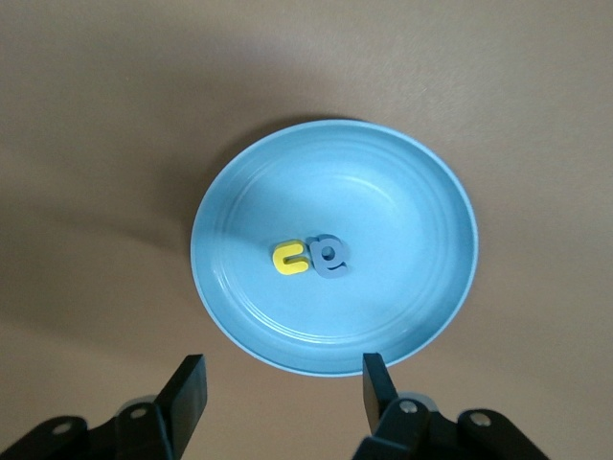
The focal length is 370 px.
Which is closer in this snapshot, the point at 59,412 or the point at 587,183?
the point at 587,183

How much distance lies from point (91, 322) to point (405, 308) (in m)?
0.257

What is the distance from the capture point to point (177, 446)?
12.2cm

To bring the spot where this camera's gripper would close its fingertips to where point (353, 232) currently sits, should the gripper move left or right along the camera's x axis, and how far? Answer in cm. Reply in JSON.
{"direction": "right", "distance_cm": 4.3}

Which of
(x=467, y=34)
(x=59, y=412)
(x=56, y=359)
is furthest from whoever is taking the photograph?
(x=59, y=412)

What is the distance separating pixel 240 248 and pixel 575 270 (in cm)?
25.8

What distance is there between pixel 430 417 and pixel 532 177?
21.3cm

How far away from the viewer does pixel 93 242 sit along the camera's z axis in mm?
278

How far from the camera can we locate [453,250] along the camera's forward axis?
26.4 cm

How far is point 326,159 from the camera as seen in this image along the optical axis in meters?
0.246

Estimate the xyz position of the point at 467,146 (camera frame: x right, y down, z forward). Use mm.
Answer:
(108, -58, 250)

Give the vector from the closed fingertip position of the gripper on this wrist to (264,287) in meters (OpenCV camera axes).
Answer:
(-0.023, -0.017, 0.120)

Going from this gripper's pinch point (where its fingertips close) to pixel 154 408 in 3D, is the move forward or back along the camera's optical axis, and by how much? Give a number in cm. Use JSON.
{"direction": "back", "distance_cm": 5.1}

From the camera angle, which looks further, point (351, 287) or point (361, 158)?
point (351, 287)

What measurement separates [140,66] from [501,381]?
380 mm

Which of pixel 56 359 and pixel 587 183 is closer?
pixel 587 183

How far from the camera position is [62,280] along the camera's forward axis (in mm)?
290

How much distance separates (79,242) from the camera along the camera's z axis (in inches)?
10.93

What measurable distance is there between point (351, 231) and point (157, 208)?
14.1 cm

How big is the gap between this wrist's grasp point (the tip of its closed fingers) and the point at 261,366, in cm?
17.3

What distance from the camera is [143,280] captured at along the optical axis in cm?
29.0

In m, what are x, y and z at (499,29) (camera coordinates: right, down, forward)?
(0.116, -0.123, 0.223)

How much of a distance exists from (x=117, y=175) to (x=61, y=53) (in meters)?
0.080

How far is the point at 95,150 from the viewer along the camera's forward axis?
25.1 centimetres

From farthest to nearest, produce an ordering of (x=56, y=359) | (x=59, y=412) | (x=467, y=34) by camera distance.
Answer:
(x=59, y=412) > (x=56, y=359) > (x=467, y=34)

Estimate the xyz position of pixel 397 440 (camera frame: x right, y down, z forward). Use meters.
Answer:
(0.022, 0.052, 0.092)

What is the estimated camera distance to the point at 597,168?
0.256m
